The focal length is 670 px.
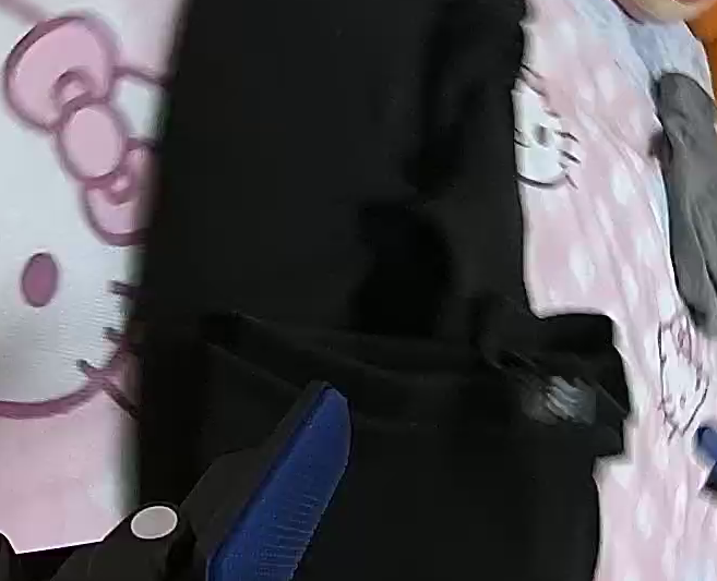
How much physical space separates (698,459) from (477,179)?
1.566 ft

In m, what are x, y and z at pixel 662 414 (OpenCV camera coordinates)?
(0.280, 0.124, 0.584)

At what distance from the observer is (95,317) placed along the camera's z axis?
211 mm

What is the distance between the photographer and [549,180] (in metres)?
0.48

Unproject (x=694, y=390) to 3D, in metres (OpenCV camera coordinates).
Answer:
(0.361, 0.118, 0.670)

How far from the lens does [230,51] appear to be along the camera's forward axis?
0.25 meters

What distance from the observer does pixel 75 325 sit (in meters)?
0.21

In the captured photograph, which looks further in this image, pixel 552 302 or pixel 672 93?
pixel 672 93

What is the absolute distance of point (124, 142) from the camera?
227 millimetres

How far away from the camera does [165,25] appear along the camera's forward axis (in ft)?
0.80

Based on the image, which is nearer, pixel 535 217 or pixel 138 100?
pixel 138 100

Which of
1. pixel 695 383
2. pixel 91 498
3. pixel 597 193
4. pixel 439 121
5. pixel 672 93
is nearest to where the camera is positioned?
pixel 91 498

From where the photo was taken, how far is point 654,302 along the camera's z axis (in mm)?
608

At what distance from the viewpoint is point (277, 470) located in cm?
10.4

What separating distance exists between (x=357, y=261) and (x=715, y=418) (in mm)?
610

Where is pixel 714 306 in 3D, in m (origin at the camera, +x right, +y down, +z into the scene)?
(0.405, 0.025, 0.699)

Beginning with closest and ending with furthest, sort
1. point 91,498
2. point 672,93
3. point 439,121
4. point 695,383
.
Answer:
1. point 91,498
2. point 439,121
3. point 695,383
4. point 672,93

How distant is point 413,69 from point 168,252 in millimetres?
177

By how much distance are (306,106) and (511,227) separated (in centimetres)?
15.5

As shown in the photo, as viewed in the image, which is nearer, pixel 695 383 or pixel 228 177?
pixel 228 177

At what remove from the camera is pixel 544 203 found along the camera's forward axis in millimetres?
469

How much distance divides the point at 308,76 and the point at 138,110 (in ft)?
0.28
